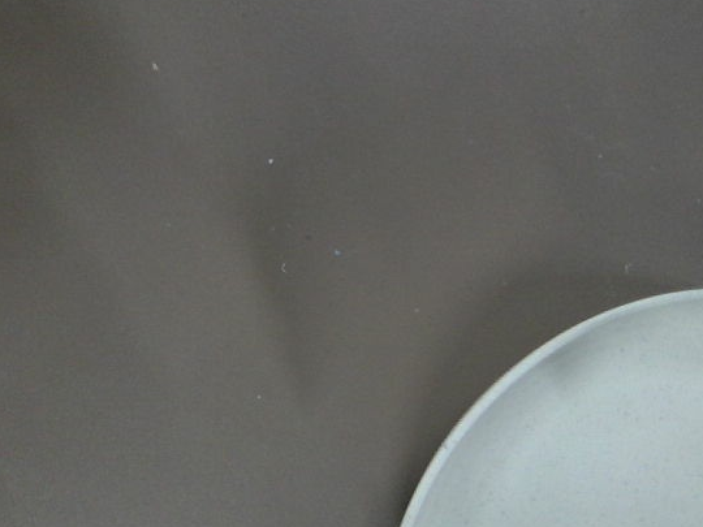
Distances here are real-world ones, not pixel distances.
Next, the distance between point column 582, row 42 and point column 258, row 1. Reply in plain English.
The Euclidean distance from point column 582, row 42 to point column 258, row 1 measures 4.2 in.
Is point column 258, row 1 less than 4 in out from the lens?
no
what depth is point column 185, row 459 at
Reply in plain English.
Measured from the camera, point column 185, row 459 is 7.6 in away.
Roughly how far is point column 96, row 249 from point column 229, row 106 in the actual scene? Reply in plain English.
The actual distance between point column 96, row 249 and point column 229, row 106 is close to 2.4 in.
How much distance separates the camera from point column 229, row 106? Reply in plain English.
Measured from the camera, point column 229, row 106 is 7.5 in away.
